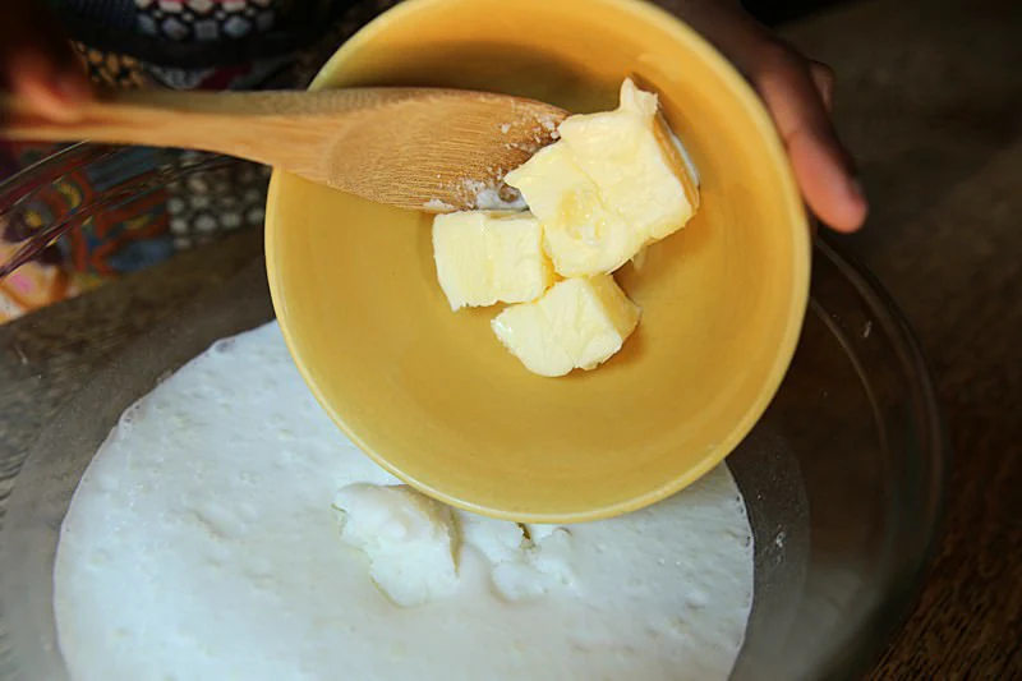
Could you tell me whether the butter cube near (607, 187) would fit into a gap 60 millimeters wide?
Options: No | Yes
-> Yes
